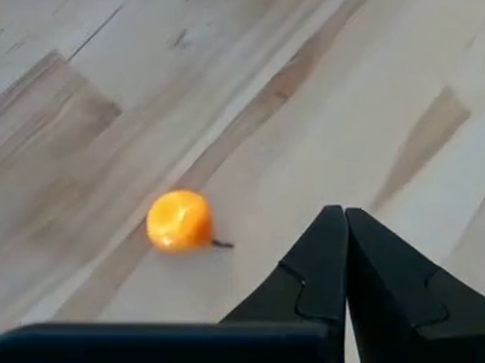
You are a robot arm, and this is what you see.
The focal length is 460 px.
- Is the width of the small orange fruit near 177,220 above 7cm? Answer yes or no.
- No
